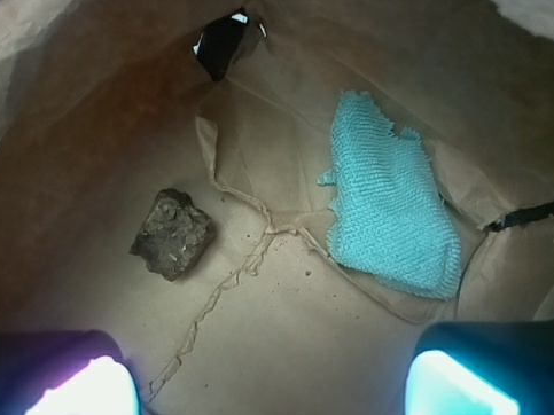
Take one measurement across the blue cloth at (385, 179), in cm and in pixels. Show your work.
Real size ~ 8.7 cm
Endpoints: (377, 106), (399, 290)
Size in the image = sqrt((399 - 377)**2 + (290 - 106)**2) = 185 px
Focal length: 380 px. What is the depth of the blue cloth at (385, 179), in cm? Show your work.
Distance = focal length * real size / size in the image = 380 * 8.7 / 185 = 17.9 cm
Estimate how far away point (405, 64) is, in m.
0.155
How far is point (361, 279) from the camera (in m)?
0.184
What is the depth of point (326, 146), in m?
0.199
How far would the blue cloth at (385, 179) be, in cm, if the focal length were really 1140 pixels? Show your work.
Distance = focal length * real size / size in the image = 1140 * 8.7 / 185 = 53.6 cm
